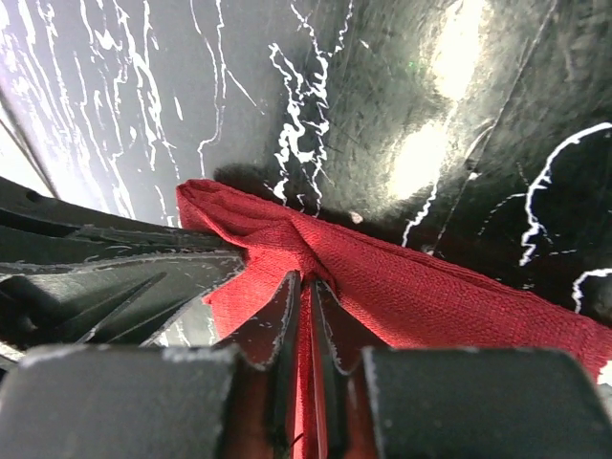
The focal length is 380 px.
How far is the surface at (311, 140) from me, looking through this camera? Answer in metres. 0.127m.
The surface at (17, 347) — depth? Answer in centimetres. 12.3cm.
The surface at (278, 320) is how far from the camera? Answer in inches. 3.8in.
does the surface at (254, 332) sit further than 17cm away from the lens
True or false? False.
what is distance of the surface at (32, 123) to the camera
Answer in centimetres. 34.9cm.
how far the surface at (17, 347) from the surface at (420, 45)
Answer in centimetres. 15.3cm.
